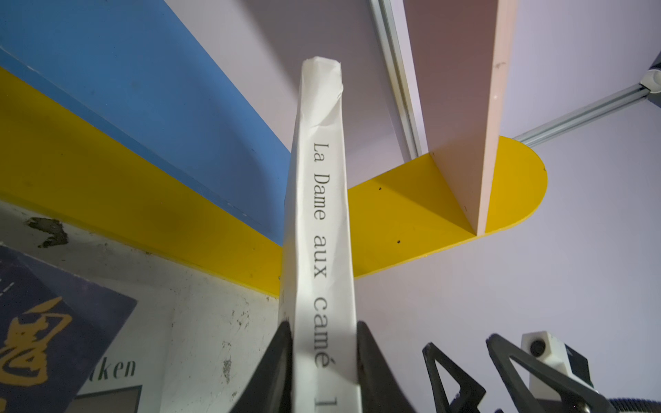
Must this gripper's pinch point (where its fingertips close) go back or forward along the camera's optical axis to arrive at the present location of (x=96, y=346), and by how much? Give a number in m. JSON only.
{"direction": "forward", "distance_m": 0.071}

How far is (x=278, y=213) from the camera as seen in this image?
0.330 m

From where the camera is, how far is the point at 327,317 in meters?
0.083

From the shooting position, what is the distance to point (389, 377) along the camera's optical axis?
66 mm

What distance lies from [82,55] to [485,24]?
0.917 ft

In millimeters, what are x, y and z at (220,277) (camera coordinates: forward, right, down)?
(374, -169, 111)

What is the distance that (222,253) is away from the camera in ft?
1.272

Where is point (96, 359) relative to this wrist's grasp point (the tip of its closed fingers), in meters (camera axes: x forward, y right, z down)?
(0.069, -0.162, 0.053)

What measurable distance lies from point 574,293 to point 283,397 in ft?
2.301

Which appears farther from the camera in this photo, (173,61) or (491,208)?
(491,208)

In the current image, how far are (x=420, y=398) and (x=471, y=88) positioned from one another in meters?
0.625

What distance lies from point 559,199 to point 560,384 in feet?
1.903

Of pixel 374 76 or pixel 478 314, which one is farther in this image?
pixel 478 314

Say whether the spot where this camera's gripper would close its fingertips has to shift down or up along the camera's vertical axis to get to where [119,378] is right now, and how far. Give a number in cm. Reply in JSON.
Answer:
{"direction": "down", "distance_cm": 8.8}

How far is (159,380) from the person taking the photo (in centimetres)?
22.0

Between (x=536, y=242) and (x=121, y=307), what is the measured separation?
76.9 cm

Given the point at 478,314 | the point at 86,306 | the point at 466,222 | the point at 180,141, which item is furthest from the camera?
the point at 478,314

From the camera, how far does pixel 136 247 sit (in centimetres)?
28.2

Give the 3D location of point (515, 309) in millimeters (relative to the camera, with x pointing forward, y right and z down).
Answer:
(526, 434, 226)

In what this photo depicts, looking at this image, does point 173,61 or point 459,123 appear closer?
point 173,61

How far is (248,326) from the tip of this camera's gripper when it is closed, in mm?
357

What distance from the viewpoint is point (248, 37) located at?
0.394 m

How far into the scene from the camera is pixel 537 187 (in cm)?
37.9

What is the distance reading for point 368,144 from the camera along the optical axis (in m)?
0.609

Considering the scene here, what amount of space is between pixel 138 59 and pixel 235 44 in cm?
23.9

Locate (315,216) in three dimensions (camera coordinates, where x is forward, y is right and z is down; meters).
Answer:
(0.097, -0.004, 0.005)

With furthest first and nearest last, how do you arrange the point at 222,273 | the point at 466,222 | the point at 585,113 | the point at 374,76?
the point at 585,113, the point at 374,76, the point at 466,222, the point at 222,273
